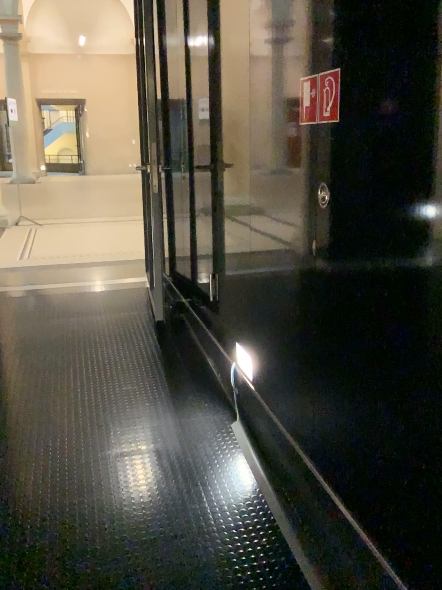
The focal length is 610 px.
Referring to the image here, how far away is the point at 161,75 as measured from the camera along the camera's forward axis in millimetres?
4374

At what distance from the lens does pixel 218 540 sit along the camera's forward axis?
2.23m

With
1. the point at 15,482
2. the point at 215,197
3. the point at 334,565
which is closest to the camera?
the point at 334,565

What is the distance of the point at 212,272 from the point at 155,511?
2089mm

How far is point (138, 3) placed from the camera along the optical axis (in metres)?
3.83

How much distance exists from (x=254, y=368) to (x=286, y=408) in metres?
0.45

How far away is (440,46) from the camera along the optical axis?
1.23m

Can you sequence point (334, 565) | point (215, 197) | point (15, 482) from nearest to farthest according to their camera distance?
1. point (334, 565)
2. point (15, 482)
3. point (215, 197)

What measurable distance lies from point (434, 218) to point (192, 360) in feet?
8.56

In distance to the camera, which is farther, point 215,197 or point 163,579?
point 215,197

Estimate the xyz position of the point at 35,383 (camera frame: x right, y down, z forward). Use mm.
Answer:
(-1035, 492, 3404)

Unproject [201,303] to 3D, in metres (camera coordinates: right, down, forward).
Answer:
(-0.14, 0.06, 4.24)

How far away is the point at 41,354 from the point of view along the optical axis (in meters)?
3.83

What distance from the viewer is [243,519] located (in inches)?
91.5

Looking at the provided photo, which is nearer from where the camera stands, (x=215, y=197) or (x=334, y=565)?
(x=334, y=565)

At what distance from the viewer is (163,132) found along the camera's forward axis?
446cm

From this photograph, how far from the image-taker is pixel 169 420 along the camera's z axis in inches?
120

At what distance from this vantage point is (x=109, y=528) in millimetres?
2281

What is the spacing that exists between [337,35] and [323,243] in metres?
0.62

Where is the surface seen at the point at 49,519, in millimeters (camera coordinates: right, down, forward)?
(-644, 846, 2321)

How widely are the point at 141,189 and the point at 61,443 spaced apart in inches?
91.0

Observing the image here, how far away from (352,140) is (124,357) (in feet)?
8.15
